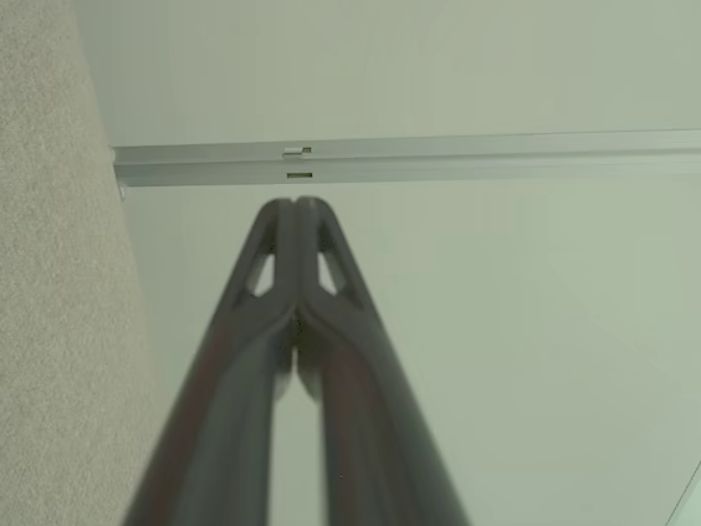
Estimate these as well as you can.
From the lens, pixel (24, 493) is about 26.7 cm away.
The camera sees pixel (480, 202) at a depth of 76.6 cm.
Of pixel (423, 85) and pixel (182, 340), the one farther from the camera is pixel (182, 340).
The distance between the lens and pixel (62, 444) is 30.8 cm.
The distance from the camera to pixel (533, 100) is 67.4 cm.
